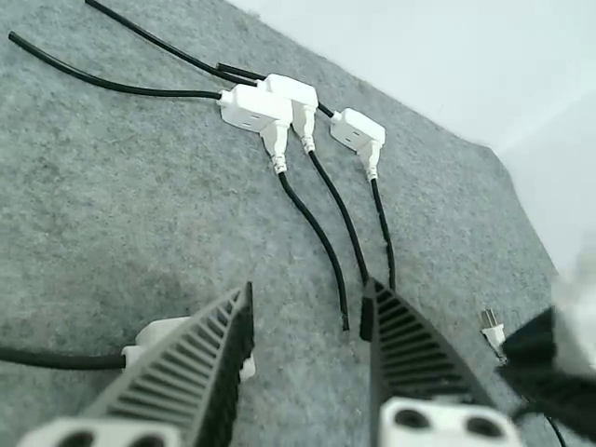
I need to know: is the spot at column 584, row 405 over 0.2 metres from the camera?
Nope.
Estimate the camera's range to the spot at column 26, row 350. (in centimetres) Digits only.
16
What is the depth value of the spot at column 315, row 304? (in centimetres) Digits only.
27
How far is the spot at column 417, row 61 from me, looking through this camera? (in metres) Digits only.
0.55
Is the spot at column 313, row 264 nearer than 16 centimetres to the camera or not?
Nope.
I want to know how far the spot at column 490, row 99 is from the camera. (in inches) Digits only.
25
